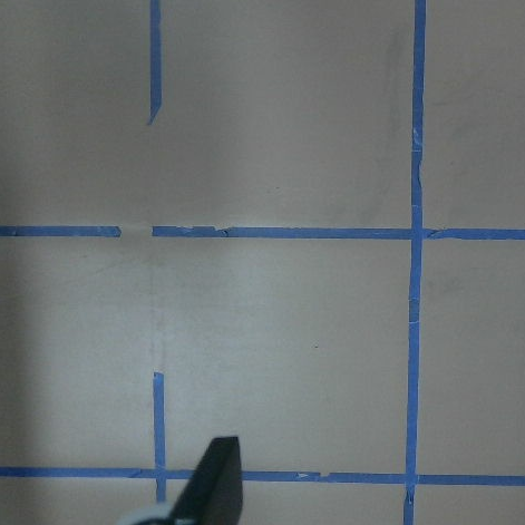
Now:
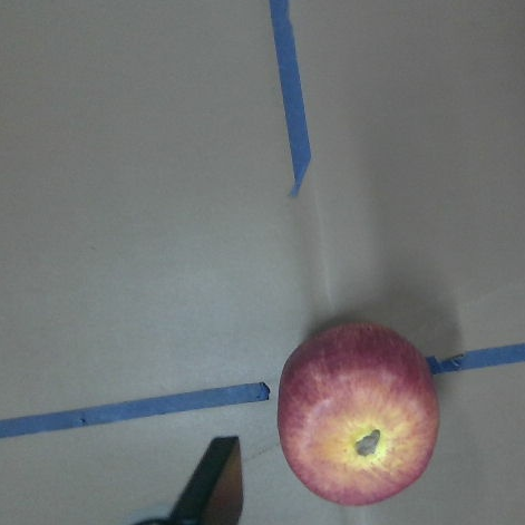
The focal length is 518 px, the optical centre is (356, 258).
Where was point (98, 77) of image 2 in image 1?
[54, 44]
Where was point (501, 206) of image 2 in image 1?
[262, 149]
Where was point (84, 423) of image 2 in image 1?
[16, 235]
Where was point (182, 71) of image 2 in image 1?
[99, 48]
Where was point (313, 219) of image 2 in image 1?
[159, 140]
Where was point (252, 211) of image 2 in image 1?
[126, 130]
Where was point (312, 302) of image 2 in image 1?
[152, 186]
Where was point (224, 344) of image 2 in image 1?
[100, 203]
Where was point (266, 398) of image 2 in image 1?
[119, 237]
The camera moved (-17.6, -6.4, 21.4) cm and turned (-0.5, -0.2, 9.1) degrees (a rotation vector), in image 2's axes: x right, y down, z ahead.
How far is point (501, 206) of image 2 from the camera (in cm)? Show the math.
Match in image 1: (262, 149)
Lens distortion: small
Corrected for the turn = (262, 149) rotated by (0.5, 0.2, -9.1) degrees = (247, 160)
Shift in x = 247 - 501 = -254 px
Pixels from centre = 247 - 356 = -109 px
Depth = (focal length * move right - pixels from centre * move ahead) / shift = (518 * (-17.6) - (-109) * 21.4) / (-254) = (-9116.8 - (-2332.6)) / (-254) = -6784.2 / (-254) = 26.7 cm
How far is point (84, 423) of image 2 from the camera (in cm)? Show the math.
Match in image 1: (16, 235)
Lens distortion: small
Corrected for the turn = (16, 235) rotated by (0.5, 0.2, -9.1) degrees = (19, 284)
Shift in y = 284 - 423 = -139 px
Pixels from centre = 284 - 258 = 26 px
Depth = (focal length * move down - pixels from centre * move ahead) / shift = (518 * (-6.4) - 26 * 21.4) / (-139) = (-3315.2 - 556.4) / (-139) = -3871.6 / (-139) = 27.9 cm
